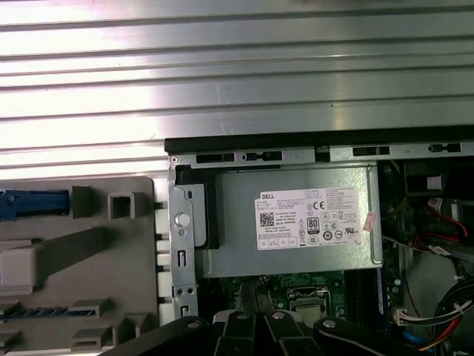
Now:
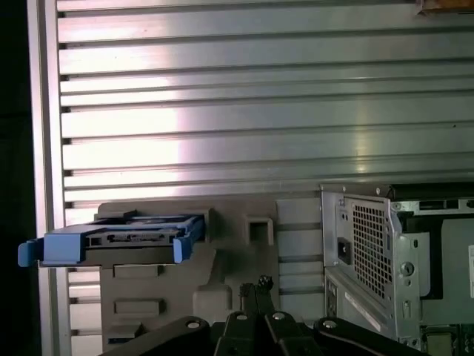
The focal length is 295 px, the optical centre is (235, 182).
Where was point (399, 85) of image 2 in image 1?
[273, 66]
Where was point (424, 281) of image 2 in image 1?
[200, 231]
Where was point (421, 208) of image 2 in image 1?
[198, 162]
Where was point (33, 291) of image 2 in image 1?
out of view
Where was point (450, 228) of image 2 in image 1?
[237, 181]
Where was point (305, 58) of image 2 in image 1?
[181, 42]
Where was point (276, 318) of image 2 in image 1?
on the gripper
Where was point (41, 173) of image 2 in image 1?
out of view
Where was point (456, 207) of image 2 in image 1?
[232, 160]
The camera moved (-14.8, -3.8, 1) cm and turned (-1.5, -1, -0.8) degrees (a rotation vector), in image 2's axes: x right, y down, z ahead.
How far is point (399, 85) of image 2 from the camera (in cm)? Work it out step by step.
Match in image 1: (273, 66)
Lens distortion: small
With the camera's turn undone = (273, 66) rotated by (1.5, 1, 0.8) degrees = (280, 57)
Shift in x = 280 − 399 = -119 px
Pixels from centre = 280 − 235 = 45 px
Depth = (focal length × move right − pixels from centre × move ahead) / shift = (295 × (-14.8) − 45 × 1) / (-119) = (-4366 − 45) / (-119) = -4411 / (-119) = 37.1 cm
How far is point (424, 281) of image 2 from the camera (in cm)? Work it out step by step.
Match in image 1: (200, 231)
Lens distortion: small
With the camera's turn undone = (200, 231) rotated by (1.5, 1, 0.8) degrees = (205, 223)
Shift in x = 205 − 424 = -219 px
Pixels from centre = 205 − 235 = -30 px
Depth = (focal length × move right − pixels from centre × move ahead) / shift = (295 × (-14.8) − (-30) × 1) / (-219) = (-4366 − (-30)) / (-219) = -4336 / (-219) = 19.8 cm
